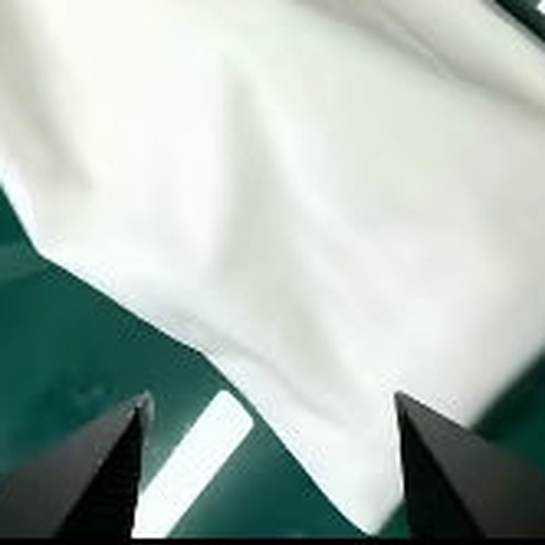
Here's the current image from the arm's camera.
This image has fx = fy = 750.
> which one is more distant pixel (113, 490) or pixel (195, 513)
Pixel (195, 513).
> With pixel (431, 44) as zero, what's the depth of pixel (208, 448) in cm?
By about 8.7 cm.
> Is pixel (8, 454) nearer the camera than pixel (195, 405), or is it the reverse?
Pixel (195, 405), it seems.
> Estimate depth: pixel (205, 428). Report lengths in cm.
Roughly 30.4 cm.
